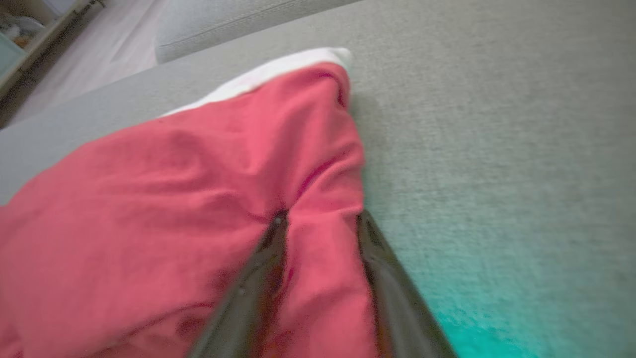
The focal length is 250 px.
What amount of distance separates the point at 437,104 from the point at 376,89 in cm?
3.5

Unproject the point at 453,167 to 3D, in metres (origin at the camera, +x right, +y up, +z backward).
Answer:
(0.056, 0.013, -0.101)

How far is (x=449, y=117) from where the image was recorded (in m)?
0.115

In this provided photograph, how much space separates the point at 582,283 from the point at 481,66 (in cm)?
11.0

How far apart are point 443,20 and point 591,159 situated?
0.412ft

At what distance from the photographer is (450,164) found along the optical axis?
102 millimetres

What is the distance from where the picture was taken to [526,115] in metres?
0.105

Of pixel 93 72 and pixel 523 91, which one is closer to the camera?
pixel 523 91

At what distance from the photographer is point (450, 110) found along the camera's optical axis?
0.117m

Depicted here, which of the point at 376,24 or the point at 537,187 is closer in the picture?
the point at 537,187

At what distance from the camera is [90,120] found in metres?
0.248

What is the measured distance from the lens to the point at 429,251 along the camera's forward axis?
0.084 m

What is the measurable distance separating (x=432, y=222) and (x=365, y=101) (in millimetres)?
79

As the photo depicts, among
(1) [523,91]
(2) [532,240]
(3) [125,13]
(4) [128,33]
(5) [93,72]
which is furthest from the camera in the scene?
(3) [125,13]

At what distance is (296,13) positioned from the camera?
33.2 centimetres

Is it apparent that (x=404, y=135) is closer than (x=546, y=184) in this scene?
No

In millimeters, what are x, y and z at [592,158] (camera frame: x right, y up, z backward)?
(105, 16, -89)

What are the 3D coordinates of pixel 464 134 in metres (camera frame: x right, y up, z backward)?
(0.066, 0.029, -0.109)

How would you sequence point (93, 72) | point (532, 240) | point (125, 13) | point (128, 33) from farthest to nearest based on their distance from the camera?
point (125, 13) → point (128, 33) → point (93, 72) → point (532, 240)

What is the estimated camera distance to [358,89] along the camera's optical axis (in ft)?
0.468

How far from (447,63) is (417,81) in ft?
0.068

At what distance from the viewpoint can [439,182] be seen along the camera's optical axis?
9.9 centimetres

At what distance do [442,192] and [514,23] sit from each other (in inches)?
5.10
